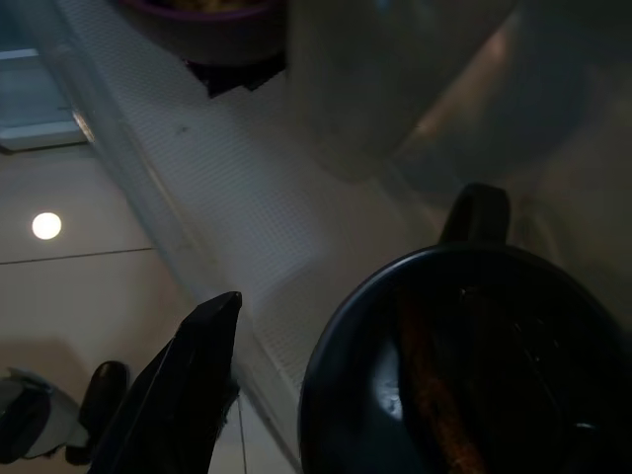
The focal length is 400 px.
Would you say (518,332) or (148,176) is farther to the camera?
(148,176)

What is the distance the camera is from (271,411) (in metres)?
0.218

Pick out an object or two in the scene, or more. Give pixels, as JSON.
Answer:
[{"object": "dark mug", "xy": [463, 364]}]

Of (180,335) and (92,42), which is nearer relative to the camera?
(180,335)

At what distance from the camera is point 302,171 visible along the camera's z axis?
0.246 meters

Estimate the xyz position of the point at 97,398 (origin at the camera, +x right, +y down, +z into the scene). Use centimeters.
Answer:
(-39.4, 30.1, 71.2)

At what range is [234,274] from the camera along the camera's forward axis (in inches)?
9.14

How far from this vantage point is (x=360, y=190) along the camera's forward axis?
9.78 inches

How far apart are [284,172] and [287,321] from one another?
0.089m

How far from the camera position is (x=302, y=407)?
15.9 centimetres

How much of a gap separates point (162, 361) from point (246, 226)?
0.166 m

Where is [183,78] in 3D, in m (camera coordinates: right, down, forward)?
(-0.085, -0.097, 0.253)

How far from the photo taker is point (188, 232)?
23.5cm

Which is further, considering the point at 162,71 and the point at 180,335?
the point at 162,71

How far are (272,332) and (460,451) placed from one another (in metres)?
0.112

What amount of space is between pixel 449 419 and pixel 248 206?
15.3 cm

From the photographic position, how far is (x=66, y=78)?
0.813 ft

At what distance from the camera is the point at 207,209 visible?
23.8 cm
